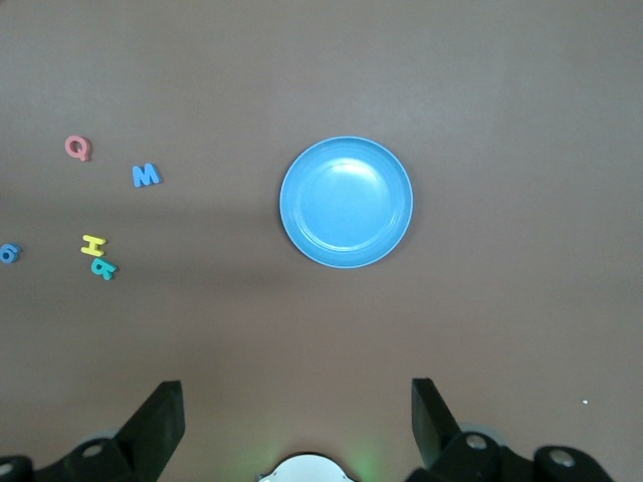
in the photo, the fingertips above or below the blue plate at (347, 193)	Below.
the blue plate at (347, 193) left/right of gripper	Right.
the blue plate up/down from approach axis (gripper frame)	Up: 8.4 cm.
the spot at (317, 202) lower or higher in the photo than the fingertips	Higher.
